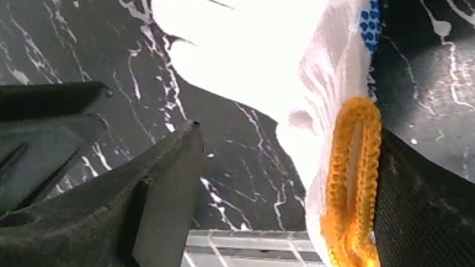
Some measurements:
Input: Robot, how far are your fingertips from the blue-dotted white glove at (270, 1)?
Output: 97 mm
